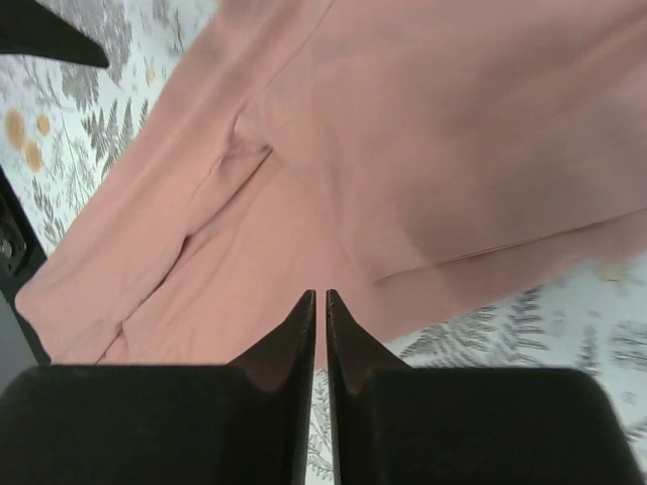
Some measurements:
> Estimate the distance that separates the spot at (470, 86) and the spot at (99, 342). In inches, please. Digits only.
14.7
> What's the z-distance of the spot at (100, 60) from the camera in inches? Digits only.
5.8
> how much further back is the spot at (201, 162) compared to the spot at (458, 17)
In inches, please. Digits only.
4.3
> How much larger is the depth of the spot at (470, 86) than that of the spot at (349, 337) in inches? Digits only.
3.0
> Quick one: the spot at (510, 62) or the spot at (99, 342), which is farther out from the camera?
spot at (99, 342)
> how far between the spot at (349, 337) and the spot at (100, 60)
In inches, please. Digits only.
5.4
